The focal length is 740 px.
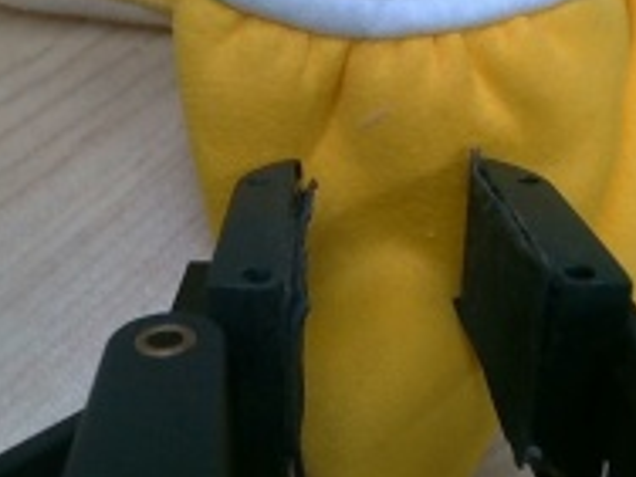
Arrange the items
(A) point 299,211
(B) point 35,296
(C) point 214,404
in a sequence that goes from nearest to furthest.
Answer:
(C) point 214,404, (A) point 299,211, (B) point 35,296

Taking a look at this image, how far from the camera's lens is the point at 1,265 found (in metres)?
0.12

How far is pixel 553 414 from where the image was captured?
7.6 cm

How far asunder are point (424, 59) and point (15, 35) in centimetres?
7.5

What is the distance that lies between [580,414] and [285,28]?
2.29 inches

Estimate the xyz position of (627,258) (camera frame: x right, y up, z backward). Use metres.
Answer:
(0.042, -0.003, -0.100)

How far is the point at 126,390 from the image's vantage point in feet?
0.21

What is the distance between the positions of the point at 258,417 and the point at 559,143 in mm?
55

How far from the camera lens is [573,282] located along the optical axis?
0.07m

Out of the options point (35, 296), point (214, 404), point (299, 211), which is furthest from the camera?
point (35, 296)

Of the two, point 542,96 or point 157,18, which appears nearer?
point 542,96

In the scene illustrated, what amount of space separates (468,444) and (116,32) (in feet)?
0.30

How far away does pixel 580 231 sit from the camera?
79 millimetres

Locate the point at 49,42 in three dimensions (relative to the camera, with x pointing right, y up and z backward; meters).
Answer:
(-0.047, 0.035, -0.127)

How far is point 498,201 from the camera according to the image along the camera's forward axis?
8.7 centimetres

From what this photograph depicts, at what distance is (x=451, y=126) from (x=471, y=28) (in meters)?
0.01

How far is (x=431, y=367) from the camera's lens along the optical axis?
95mm

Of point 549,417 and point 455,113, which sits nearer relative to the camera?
point 549,417

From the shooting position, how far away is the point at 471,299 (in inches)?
3.68

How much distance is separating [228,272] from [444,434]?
0.04 metres

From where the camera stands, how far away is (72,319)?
11.4 cm

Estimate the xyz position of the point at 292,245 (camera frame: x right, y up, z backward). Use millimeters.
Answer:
(-3, -1, -79)

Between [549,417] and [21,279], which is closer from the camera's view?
[549,417]
